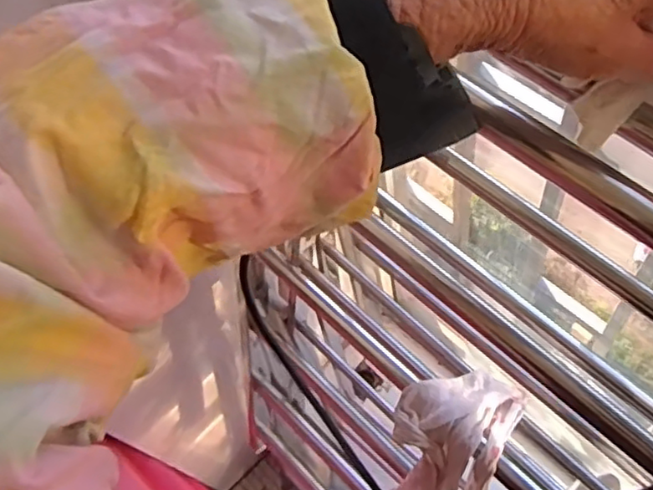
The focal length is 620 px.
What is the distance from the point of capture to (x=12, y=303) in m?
0.172

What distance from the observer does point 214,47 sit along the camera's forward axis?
0.181 m

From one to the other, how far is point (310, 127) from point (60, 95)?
6.7cm

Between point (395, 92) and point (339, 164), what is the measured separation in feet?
0.107

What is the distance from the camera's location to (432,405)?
488mm

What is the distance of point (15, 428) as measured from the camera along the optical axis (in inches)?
6.33

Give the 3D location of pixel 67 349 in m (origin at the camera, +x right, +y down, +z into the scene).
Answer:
(-0.069, 0.028, 0.184)

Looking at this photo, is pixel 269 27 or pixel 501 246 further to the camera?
pixel 501 246

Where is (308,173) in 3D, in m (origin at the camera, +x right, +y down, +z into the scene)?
(-0.005, -0.023, 0.204)

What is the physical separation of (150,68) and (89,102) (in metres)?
0.018

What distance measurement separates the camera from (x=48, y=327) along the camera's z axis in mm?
180

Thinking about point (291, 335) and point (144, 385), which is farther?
point (144, 385)

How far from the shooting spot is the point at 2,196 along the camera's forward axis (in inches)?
6.66

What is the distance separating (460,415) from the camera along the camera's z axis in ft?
1.578

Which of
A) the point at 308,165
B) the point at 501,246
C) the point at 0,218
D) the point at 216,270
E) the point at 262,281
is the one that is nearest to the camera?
the point at 0,218

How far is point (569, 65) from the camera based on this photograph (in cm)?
22.8

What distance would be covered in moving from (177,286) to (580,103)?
0.641 feet

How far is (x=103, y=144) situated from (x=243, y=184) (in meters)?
0.039

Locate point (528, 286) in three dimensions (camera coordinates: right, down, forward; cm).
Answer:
(30.9, 6.2, 91.6)

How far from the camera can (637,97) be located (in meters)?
0.279

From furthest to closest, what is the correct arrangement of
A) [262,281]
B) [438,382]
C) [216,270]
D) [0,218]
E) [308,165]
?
1. [216,270]
2. [262,281]
3. [438,382]
4. [308,165]
5. [0,218]

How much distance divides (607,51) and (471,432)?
1.093ft

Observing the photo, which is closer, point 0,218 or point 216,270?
point 0,218
